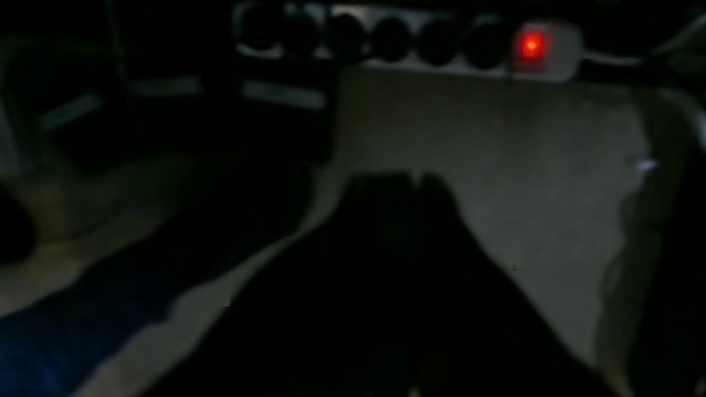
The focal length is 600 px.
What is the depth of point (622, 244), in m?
0.60
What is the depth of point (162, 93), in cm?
67.0
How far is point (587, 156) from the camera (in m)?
0.58
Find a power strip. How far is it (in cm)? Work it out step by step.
Location: (393, 38)
Edges: (234, 26), (581, 53)
Span in the image = √((581 − 234)² + (53 − 26)²) = 348 px
Real span ≈ 29.7 cm
Distance = focal length × real span / span in the image = 600 × 29.7 / 348 = 51.2 cm
